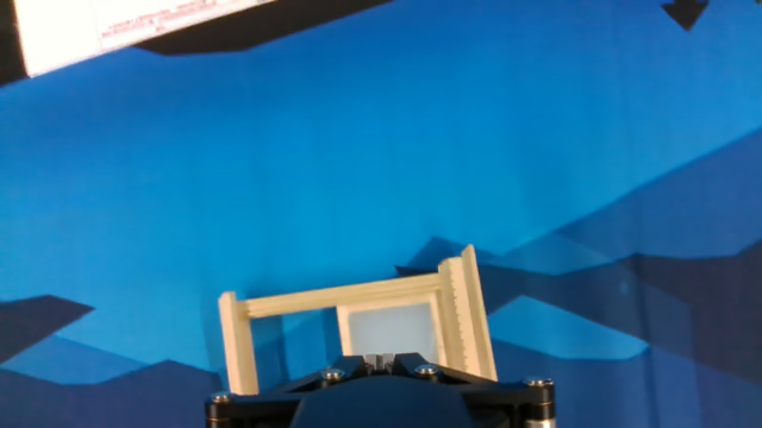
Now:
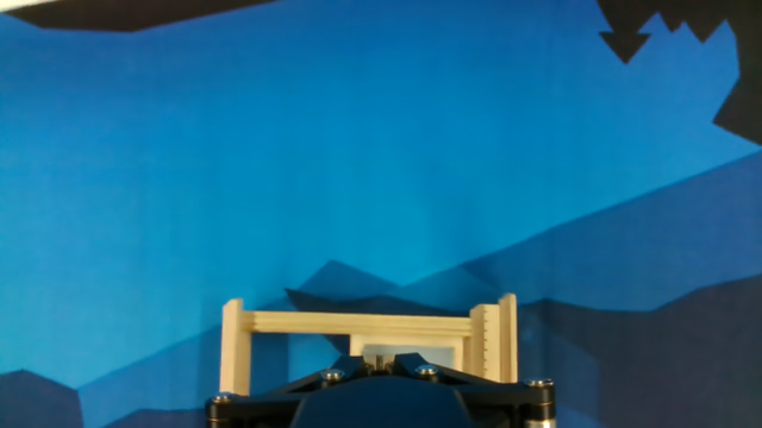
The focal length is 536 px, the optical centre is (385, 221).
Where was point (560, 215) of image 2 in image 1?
[641, 175]
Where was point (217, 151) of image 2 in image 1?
[323, 147]
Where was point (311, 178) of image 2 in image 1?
[409, 163]
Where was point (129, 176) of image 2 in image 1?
[249, 176]
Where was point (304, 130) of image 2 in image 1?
[398, 120]
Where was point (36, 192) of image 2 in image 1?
[169, 197]
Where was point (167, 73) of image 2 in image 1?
[273, 82]
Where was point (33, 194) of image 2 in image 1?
[167, 199]
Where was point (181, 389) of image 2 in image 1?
[312, 360]
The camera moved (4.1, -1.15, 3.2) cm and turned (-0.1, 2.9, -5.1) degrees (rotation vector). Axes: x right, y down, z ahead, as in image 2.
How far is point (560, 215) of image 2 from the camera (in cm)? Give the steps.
Same point in image 1: (641, 175)
Lens distortion: small
Corrected for the turn = (641, 175) rotated by (0.1, -2.9, 5.1) degrees = (612, 196)
Parallax in x = 612 - 560 = 52 px
Pixels from centre = 612 - 385 = 227 px
Depth = (focal length * move right - pixels from centre * move ahead) / parallax = (536 * 4.1 - 227 * 3.2) / 52 = (2197.6 - 726.4) / 52 = 1471.2 / 52 = 28.3 cm
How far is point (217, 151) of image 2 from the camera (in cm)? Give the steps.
Same point in image 1: (323, 147)
Lens distortion: small
Corrected for the turn = (323, 147) rotated by (0.1, -2.9, 5.1) degrees = (302, 139)
Parallax in x = 302 - 217 = 85 px
Pixels from centre = 302 - 385 = -83 px
Depth = (focal length * move right - pixels from centre * move ahead) / parallax = (536 * 4.1 - (-83) * 3.2) / 85 = (2197.6 - (-265.6)) / 85 = 2463.2 / 85 = 29.0 cm
